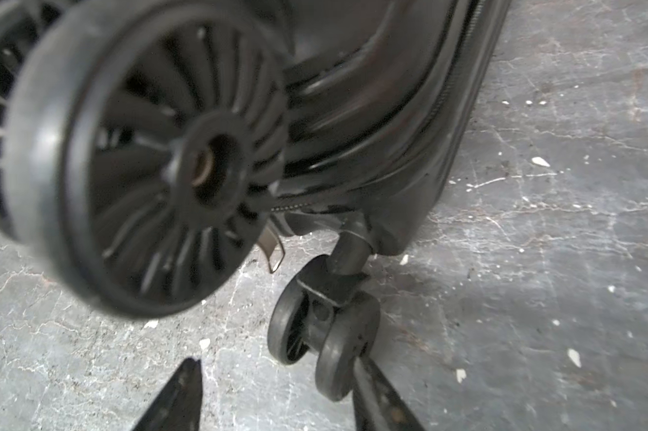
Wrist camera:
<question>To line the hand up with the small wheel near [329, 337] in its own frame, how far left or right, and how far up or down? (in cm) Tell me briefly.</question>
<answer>Shift 1.9 centimeters right and 3.4 centimeters down.</answer>
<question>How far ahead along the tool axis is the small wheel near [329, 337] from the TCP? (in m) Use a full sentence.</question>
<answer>The approach depth from the fingertips to the small wheel near [329, 337] is about 0.040 meters.</answer>
